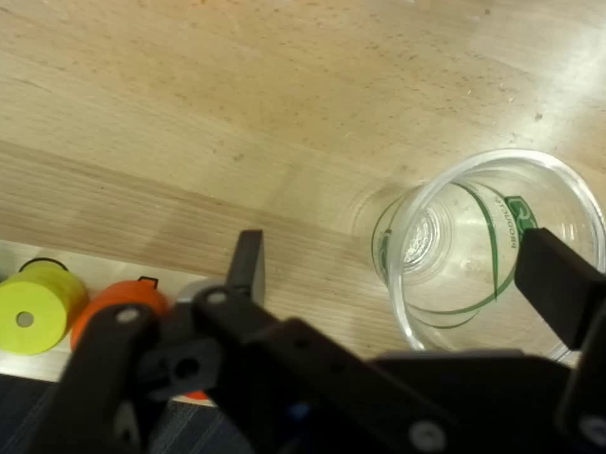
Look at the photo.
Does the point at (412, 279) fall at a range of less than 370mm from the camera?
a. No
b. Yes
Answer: b. Yes
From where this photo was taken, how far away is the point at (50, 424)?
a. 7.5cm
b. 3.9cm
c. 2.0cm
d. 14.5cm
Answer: a. 7.5cm
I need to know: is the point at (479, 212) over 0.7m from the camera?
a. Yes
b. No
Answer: b. No
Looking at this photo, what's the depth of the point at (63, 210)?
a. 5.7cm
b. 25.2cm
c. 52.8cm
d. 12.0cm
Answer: b. 25.2cm
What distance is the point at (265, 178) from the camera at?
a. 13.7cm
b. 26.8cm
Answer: b. 26.8cm
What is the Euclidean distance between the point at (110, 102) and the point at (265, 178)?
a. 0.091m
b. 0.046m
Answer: a. 0.091m
